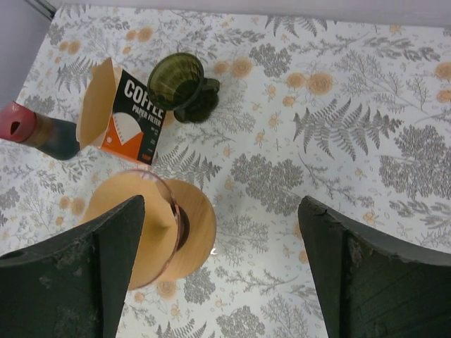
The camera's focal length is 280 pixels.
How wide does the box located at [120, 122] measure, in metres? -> Around 0.148 m
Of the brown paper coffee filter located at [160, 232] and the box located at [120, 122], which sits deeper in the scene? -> The box
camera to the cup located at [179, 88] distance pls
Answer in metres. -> Around 0.513 m
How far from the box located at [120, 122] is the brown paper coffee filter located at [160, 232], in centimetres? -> Around 22.0 cm
